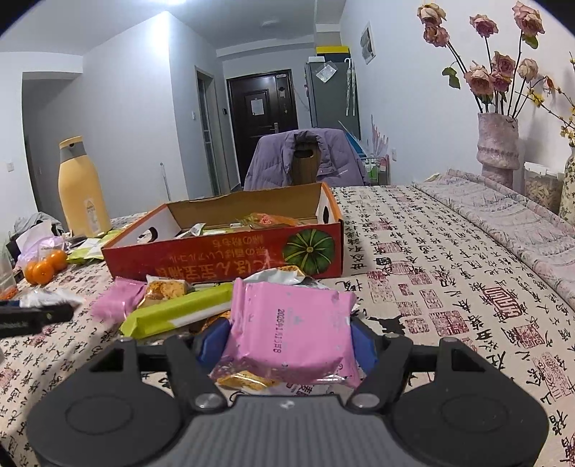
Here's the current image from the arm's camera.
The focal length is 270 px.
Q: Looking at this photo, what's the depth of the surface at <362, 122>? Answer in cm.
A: 260.1
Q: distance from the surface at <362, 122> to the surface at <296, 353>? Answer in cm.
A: 304.1
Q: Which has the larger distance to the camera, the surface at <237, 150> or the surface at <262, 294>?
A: surface at <237, 150>
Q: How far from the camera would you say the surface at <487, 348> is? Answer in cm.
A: 17.6
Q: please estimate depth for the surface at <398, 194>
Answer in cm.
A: 63.0
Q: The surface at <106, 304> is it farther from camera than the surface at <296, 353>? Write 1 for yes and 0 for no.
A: 1
